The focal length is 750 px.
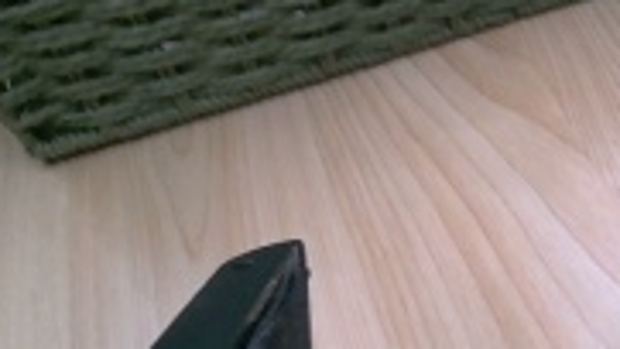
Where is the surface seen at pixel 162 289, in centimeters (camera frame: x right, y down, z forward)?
(-4.5, 3.7, 24.8)

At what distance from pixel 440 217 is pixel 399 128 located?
44mm

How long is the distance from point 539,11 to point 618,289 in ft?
0.427

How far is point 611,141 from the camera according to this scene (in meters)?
0.241

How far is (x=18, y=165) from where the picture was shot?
0.303m

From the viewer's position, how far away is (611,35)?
0.273 metres

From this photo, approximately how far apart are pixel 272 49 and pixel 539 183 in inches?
4.27

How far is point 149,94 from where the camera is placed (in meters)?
0.284

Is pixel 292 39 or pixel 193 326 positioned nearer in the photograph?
pixel 193 326

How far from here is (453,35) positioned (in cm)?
29.0

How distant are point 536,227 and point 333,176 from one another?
73mm

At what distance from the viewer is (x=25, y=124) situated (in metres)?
0.284

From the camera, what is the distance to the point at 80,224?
27.5cm

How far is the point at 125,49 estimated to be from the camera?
27.2 cm

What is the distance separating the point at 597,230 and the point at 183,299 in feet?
0.432

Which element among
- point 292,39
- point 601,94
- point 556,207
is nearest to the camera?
point 556,207

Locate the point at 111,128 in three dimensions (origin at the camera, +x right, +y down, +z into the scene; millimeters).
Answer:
(-69, -16, 291)

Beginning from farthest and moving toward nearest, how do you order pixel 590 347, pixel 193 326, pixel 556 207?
1. pixel 556 207
2. pixel 590 347
3. pixel 193 326

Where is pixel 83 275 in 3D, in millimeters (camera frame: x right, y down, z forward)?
(-71, 34, 260)

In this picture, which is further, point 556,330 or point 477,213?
point 477,213

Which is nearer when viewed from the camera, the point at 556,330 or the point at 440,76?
the point at 556,330

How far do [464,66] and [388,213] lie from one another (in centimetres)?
7.3

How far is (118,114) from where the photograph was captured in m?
0.287
